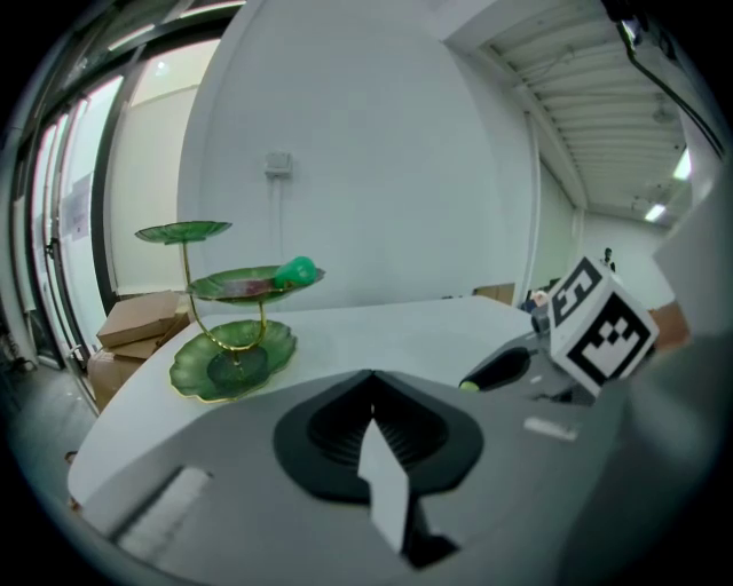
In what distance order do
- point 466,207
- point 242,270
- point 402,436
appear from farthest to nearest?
point 466,207 → point 242,270 → point 402,436

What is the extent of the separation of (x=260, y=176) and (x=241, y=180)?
0.068 meters

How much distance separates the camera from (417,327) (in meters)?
0.467

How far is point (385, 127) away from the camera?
0.558 m

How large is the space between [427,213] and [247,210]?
727mm

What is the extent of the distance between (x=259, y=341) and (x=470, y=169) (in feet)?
3.817

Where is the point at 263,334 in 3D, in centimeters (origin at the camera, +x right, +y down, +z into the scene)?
(-17.4, 8.0, 25.9)

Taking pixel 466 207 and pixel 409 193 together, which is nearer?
pixel 409 193

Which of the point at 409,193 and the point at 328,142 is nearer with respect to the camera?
the point at 328,142

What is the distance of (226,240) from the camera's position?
18.92 inches

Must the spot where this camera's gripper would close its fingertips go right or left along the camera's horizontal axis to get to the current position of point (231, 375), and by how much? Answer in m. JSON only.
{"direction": "left", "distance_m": 0.247}

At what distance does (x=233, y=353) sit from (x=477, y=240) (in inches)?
46.04

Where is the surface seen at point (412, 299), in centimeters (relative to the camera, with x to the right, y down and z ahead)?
(22.0, 5.9, 82.1)

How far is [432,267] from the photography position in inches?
32.10

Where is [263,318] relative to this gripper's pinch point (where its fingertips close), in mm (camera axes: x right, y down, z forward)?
(-174, -3, 139)

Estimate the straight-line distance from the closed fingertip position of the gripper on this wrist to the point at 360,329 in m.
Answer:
0.351

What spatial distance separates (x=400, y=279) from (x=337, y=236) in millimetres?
335

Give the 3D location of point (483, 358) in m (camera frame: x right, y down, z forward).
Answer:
(0.258, 0.160, 0.325)

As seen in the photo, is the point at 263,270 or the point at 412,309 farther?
the point at 412,309

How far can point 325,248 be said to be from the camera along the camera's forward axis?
2.027 feet

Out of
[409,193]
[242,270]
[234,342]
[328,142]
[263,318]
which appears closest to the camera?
[263,318]

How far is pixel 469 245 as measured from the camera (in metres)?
0.879

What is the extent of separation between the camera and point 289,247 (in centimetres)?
57.1

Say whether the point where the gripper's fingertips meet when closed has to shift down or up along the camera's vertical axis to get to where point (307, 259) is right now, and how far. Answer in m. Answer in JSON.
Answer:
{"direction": "up", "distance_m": 0.088}

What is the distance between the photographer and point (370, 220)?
648 millimetres

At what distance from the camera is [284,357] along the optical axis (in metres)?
0.272

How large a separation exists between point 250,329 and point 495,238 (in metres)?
1.341
